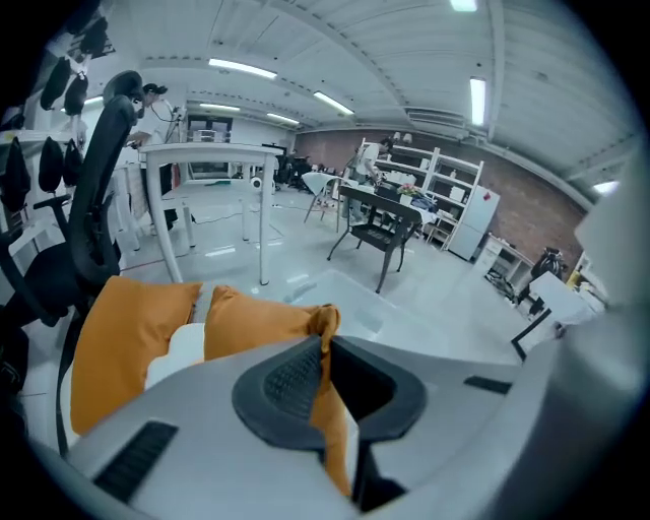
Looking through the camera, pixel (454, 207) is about 9 ft away.
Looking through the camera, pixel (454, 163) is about 8 ft away.
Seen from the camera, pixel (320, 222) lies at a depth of 8 ft.
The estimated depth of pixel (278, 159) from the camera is 14 ft.
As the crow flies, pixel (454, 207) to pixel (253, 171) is 16 ft.
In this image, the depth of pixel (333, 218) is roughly 9 ft.
